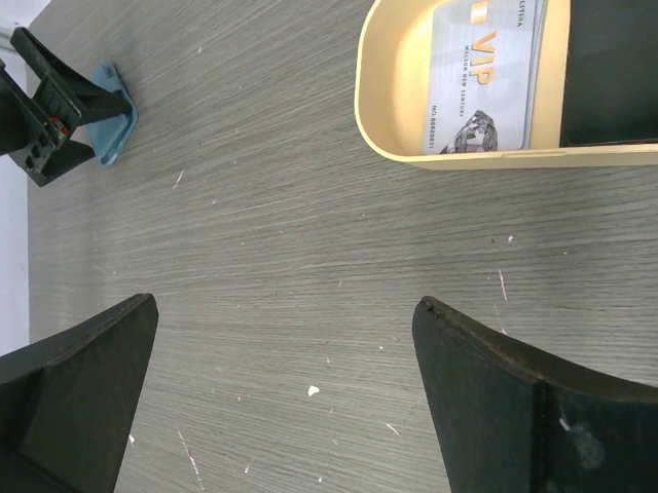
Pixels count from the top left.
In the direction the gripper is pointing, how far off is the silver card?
146 millimeters.
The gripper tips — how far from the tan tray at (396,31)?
193 millimeters.
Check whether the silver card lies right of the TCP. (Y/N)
Y.
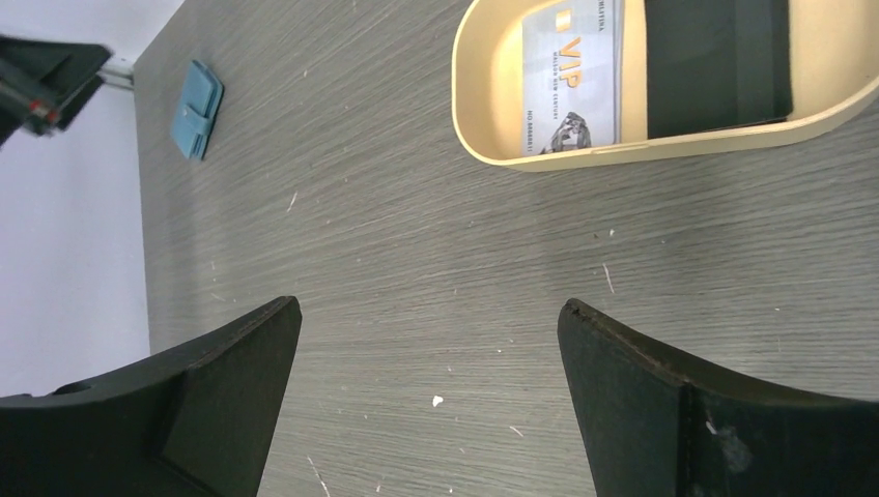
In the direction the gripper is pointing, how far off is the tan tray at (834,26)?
105 millimeters.
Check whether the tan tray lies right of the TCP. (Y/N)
Y.
